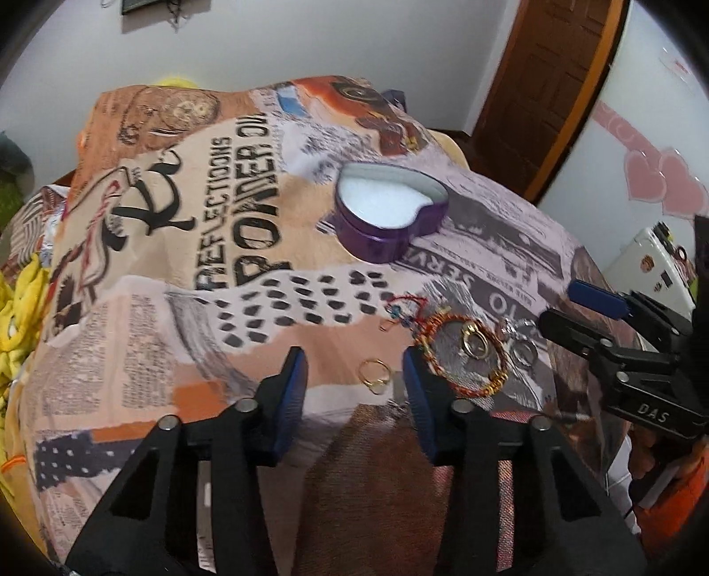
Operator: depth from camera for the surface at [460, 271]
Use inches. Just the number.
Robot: 7.8
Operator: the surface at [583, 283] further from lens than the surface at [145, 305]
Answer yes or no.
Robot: Yes
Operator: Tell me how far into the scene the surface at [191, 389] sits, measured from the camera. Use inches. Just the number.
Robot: 3.9
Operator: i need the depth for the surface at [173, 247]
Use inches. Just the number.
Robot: 6.6
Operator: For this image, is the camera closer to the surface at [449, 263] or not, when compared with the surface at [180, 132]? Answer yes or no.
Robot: Yes
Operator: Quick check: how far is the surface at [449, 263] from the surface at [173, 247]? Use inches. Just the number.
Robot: 8.3
